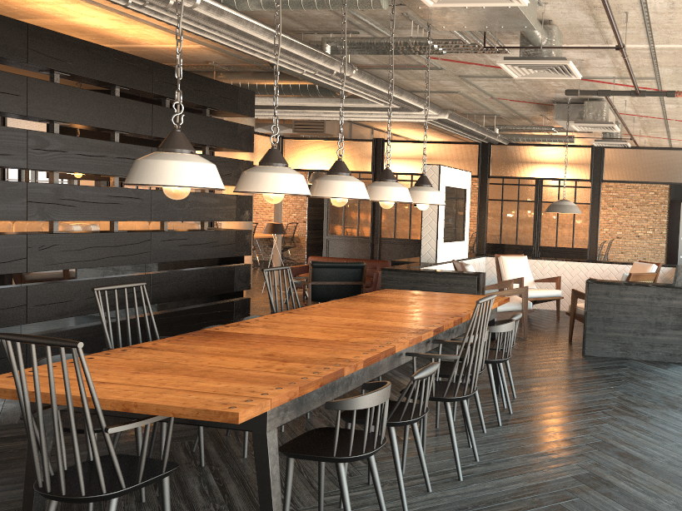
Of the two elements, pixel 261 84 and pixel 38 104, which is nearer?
pixel 38 104

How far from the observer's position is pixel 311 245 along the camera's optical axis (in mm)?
19236

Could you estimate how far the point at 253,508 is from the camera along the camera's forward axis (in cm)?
371

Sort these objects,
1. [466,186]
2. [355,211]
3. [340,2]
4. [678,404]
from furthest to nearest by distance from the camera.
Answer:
[355,211]
[466,186]
[678,404]
[340,2]

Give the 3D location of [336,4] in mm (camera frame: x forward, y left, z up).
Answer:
(4857, 23, 1673)

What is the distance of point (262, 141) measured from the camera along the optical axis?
13.2 m

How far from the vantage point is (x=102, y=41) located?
825 cm

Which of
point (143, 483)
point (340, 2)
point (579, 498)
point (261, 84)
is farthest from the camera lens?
point (261, 84)

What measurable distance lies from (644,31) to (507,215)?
7512 mm

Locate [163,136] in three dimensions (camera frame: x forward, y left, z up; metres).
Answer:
(7.25, 1.55, 1.11)

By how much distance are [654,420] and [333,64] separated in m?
4.00

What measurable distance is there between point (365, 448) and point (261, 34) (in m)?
3.41

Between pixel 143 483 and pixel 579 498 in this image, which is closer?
pixel 143 483

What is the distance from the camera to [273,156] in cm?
366

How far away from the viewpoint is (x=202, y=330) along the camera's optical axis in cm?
425

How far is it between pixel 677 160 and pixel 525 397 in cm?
670

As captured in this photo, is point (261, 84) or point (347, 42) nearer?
point (347, 42)

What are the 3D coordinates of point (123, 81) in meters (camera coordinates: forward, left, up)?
(6.80, 1.76, 1.49)

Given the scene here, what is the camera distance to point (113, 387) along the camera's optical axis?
300 cm

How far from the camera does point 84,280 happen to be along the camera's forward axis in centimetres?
659

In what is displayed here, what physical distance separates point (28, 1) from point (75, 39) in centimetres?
81

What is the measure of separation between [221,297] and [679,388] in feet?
16.2

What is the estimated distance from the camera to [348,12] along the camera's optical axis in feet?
19.5
